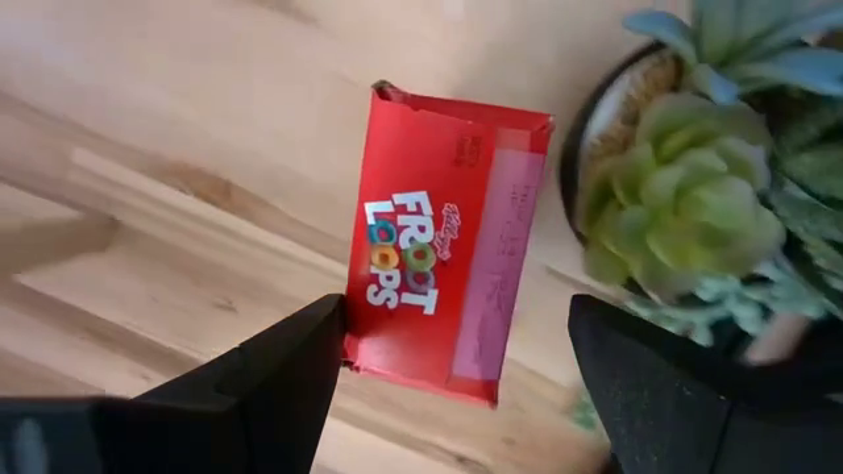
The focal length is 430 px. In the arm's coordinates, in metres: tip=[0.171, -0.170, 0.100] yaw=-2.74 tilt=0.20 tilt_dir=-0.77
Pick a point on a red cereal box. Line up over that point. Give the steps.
Red cereal box: at (455, 150)
Where the gripper would land: (464, 315)
Offset right in the image: about -0.003 m
Offset up in the image: about 0.041 m
Image right, in the arm's axes = (cos(yaw), sin(yaw)) = (cos(-2.74), sin(-2.74)) = (-0.920, -0.391)
Image up, in the arm's axes = (-sin(yaw), cos(yaw)) = (0.391, -0.920)
Move = offset right * image right + offset up * image up = -0.003 * (-0.920, -0.391) + 0.041 * (0.391, -0.920) = (0.019, -0.037) m
Goal = tip + move = (0.171, -0.170) + (0.019, -0.037) = (0.190, -0.207) m
Distance to move = sqrt(0.019^2 + (-0.037)^2) = 0.042 m
Lined up to begin with (within 0.02 m)? 0.042 >= 0.02, so no
